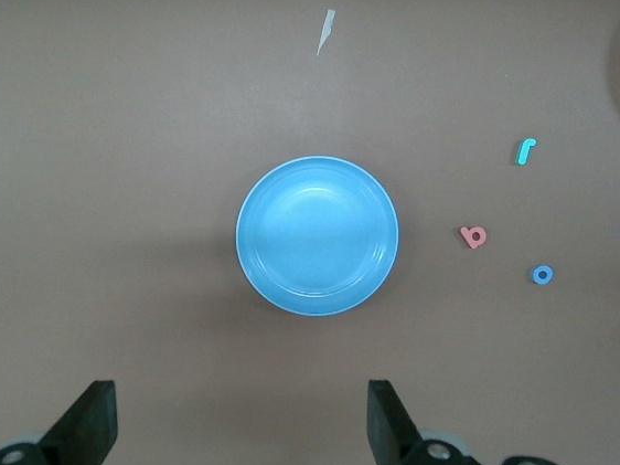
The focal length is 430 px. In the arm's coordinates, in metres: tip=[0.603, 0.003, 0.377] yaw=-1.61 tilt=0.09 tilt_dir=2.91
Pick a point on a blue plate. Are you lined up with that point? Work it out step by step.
Blue plate: at (317, 233)
Spot straight below the gripper: (267, 223)
Error right in the picture ≈ 0.062 m
Error up in the picture ≈ -0.014 m
Picture right, in the arm's axes = (cos(yaw), sin(yaw)) = (cos(-1.61), sin(-1.61)) = (-0.039, -0.999)
Picture up, in the arm's axes = (-sin(yaw), cos(yaw)) = (0.999, -0.039)
Move = error right · picture right + error up · picture up = 0.062 · (-0.039, -0.999) + (-0.014) · (0.999, -0.039) = (-0.016, -0.061) m
New position = tip + move = (0.603, 0.003) + (-0.016, -0.061) = (0.587, -0.058) m
Length of the move = √((-0.016)² + (-0.061)²) = 0.063 m
Lined up (within 0.02 m)? 0.063 ≥ 0.02, so no
